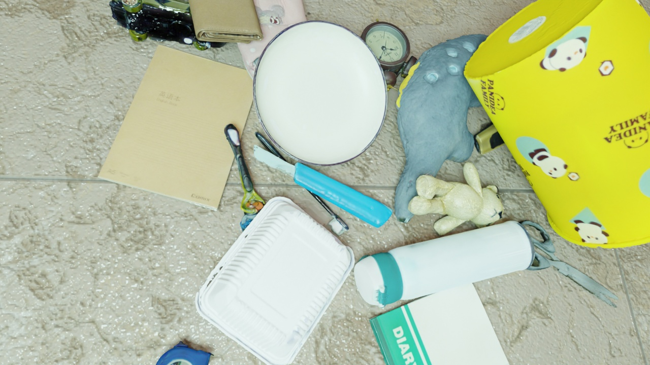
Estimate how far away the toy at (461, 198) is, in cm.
60.6
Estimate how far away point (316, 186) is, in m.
0.60
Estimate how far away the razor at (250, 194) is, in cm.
59.1
